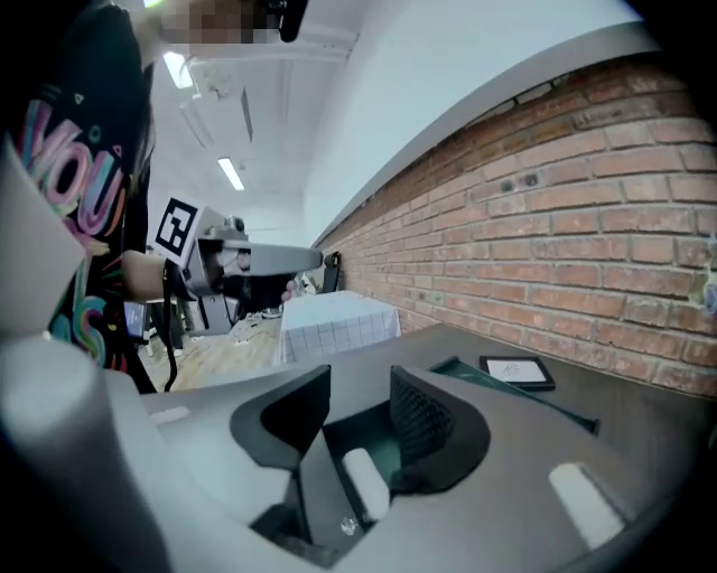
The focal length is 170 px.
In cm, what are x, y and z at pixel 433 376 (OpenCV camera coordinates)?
(3.5, 4.6, 7.4)

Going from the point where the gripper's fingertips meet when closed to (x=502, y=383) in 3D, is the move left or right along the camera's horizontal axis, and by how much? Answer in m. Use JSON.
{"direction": "right", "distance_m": 0.207}

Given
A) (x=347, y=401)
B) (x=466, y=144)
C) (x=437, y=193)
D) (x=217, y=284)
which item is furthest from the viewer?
(x=437, y=193)

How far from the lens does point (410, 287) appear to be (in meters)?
0.789

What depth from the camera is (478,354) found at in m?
0.369

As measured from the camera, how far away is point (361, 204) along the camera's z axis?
1.124 metres

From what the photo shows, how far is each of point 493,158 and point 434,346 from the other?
576 millimetres

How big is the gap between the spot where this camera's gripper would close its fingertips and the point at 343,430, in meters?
0.159

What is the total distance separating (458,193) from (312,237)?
8.561 feet

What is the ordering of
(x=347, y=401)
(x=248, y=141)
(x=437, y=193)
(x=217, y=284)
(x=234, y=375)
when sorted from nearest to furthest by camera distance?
(x=217, y=284)
(x=347, y=401)
(x=234, y=375)
(x=437, y=193)
(x=248, y=141)

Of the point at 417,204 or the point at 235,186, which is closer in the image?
the point at 417,204

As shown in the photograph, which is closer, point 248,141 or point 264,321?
point 248,141

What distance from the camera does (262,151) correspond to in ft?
7.294

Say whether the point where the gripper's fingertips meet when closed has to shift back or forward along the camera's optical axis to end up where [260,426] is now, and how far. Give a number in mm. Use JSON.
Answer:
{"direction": "back", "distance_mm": 67}

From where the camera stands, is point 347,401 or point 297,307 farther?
point 297,307

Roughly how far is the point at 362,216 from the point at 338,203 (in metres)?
0.242

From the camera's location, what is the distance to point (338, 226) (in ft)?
5.712

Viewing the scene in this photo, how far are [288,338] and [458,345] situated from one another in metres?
0.652

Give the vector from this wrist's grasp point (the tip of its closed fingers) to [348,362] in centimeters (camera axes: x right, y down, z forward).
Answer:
(-2.6, 15.6, 31.8)

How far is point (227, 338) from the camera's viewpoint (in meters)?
2.220

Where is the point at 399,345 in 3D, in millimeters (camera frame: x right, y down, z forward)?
(115, 188, 488)

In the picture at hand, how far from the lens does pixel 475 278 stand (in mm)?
475

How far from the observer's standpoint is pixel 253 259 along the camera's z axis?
14.7 cm

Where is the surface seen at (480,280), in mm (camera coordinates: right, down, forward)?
(368, -9, 462)

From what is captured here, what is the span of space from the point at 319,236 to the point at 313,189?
2.902ft

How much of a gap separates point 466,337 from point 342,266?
1.445 meters

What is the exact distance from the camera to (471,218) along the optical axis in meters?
0.461
